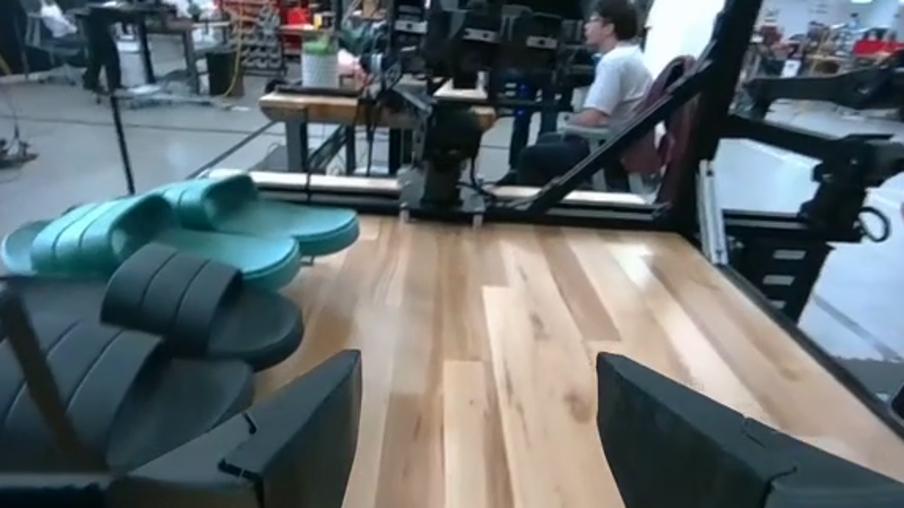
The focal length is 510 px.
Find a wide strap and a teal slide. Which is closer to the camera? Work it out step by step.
Wide strap: at (172, 286), depth ≈ 33.8 cm
Teal slide: at (78, 245), depth ≈ 40.3 cm
Comparison: 33.8 < 40.3
Closer: wide strap
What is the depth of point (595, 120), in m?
2.318
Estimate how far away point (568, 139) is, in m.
2.351
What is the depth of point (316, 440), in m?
0.076
